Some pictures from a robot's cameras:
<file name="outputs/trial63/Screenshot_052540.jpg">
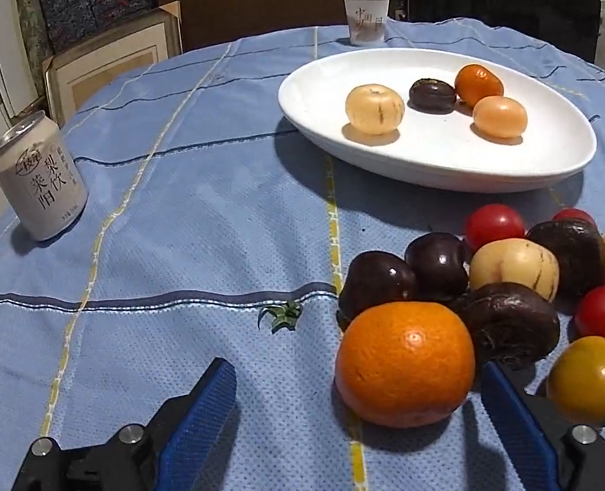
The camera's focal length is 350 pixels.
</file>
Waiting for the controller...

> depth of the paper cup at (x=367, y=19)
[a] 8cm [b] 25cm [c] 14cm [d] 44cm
[d]
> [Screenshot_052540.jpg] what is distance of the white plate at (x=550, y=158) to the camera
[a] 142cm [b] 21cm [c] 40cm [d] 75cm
[b]
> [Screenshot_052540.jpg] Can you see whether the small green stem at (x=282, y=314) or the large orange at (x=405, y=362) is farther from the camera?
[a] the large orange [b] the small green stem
[b]
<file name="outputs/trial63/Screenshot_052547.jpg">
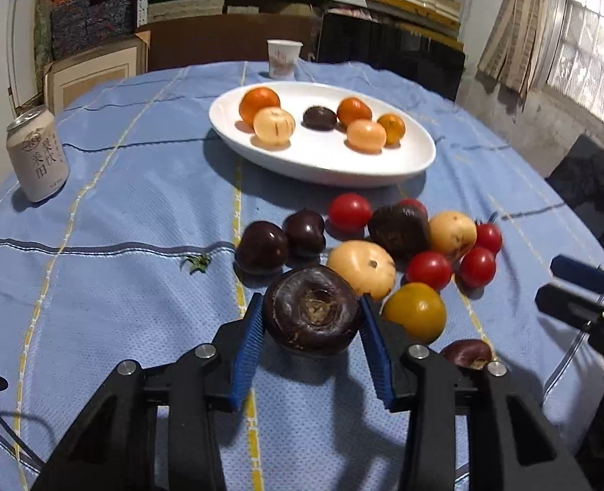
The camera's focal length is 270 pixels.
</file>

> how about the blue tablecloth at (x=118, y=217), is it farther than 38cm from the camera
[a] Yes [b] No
[b]
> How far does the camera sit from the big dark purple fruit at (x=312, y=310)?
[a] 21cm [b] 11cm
[b]
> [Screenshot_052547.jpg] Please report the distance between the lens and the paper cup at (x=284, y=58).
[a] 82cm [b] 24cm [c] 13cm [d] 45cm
[d]
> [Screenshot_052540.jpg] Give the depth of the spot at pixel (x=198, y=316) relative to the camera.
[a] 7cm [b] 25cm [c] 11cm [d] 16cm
[d]
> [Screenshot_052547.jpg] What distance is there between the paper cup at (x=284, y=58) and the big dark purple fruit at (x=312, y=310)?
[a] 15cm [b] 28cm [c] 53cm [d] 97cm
[c]
